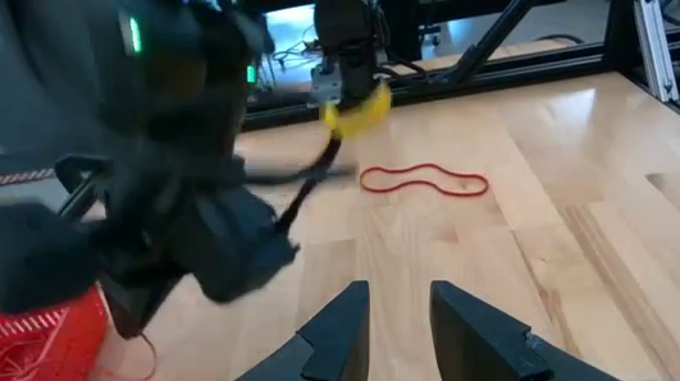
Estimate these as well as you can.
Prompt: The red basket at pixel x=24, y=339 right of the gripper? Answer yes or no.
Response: no

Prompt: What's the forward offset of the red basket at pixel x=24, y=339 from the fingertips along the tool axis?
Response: The red basket at pixel x=24, y=339: 207 mm.

